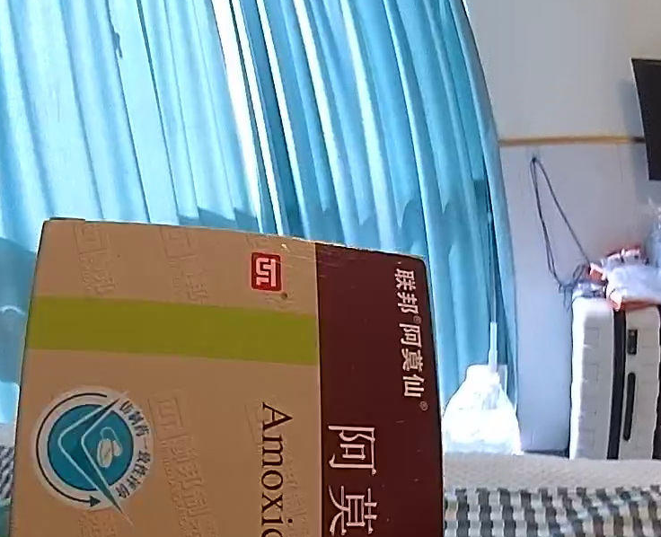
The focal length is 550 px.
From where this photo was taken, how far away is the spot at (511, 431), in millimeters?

1565 millimeters

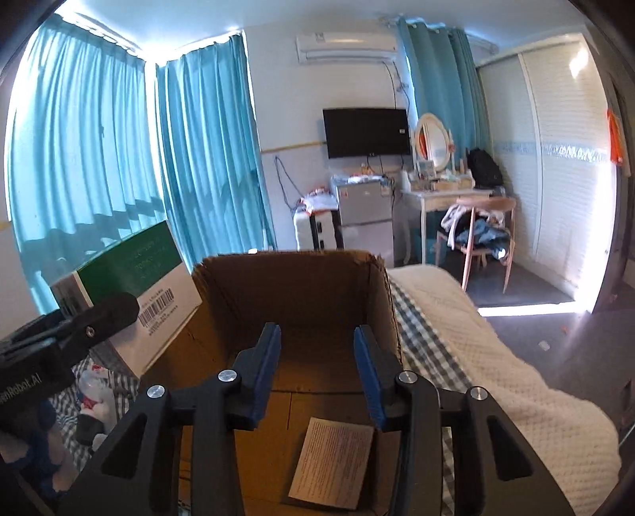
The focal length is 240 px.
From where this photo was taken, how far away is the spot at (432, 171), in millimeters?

1845 millimeters

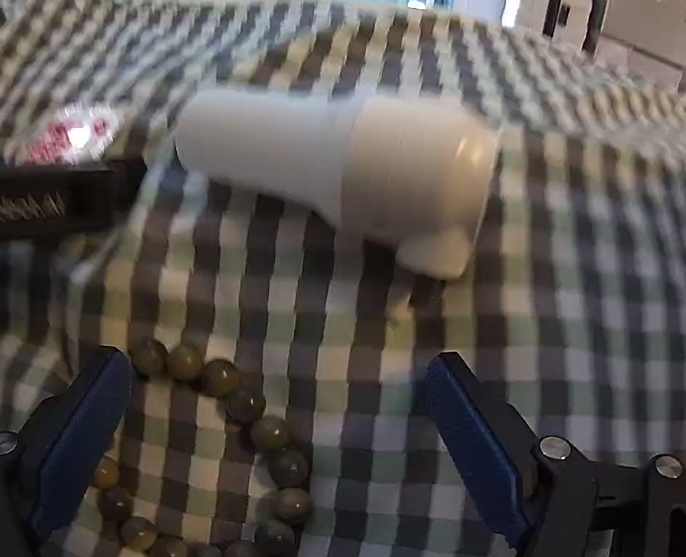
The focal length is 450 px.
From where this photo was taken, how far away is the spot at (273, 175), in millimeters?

127 millimeters

